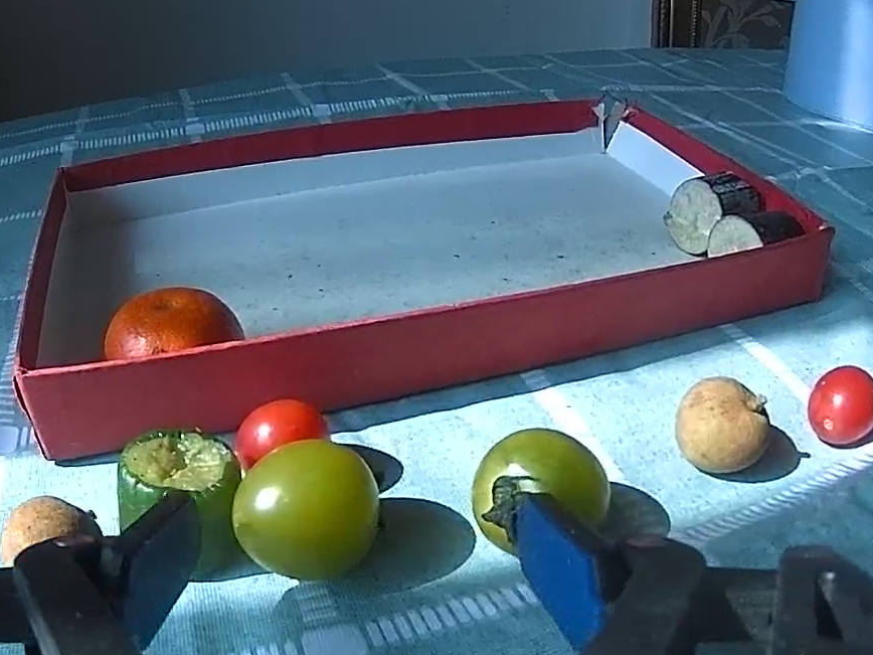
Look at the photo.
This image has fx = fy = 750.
Operator: If a divider is placed between the red cherry tomato at (842, 407) and the orange at (160, 322), on which side of it in the image does the orange at (160, 322) end up, left or right?
(a) left
(b) right
Robot: a
Operator: If the red cherry tomato at (842, 407) is going to bump into the round yellow-green tomato at (306, 512) by moving sideways, it has to move which way in the picture, left or right?
(a) right
(b) left
Robot: b
